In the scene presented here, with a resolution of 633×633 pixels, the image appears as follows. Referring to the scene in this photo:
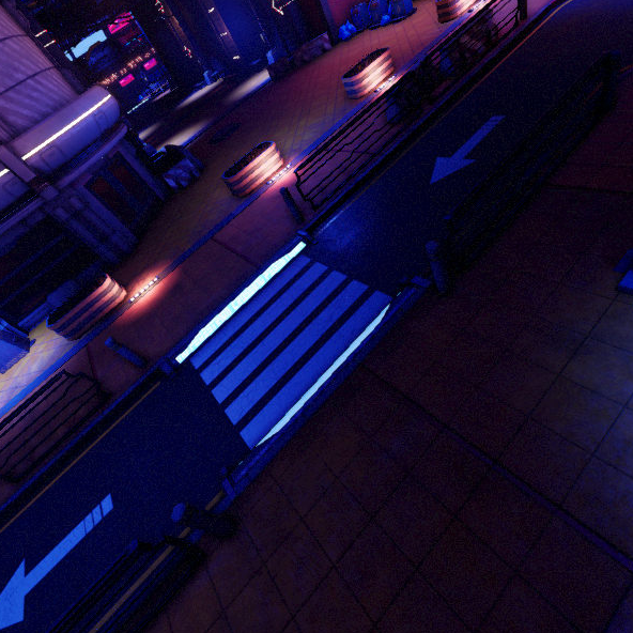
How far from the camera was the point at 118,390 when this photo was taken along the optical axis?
27.5ft

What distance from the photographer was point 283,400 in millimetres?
6257

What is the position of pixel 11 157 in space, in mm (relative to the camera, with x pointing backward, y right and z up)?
(-10418, -9050, 4725)

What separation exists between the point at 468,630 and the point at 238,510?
3.20 metres

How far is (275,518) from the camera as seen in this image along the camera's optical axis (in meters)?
4.82

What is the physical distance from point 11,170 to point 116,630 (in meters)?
12.2

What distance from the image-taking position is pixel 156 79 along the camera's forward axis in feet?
185

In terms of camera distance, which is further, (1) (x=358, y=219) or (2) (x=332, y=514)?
(1) (x=358, y=219)

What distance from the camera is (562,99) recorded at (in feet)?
18.8

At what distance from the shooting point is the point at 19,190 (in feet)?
36.1

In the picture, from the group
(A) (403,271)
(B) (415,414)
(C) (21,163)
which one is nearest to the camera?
(B) (415,414)

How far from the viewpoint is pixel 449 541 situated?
378cm

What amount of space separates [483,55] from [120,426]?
601 inches

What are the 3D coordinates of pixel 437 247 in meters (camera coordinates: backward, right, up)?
(-5.16, 1.86, 1.06)

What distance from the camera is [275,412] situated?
6181 millimetres

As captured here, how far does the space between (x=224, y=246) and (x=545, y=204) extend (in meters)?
8.46

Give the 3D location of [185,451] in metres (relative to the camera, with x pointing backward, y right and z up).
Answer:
(-6.54, -2.45, -2.54)

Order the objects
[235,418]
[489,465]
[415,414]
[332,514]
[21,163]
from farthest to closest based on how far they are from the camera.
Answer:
[21,163], [235,418], [415,414], [332,514], [489,465]

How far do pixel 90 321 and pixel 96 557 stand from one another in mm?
7259

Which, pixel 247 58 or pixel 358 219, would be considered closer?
pixel 358 219

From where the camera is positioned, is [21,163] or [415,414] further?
[21,163]

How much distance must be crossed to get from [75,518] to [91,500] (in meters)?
0.37

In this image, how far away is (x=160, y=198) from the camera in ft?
53.1
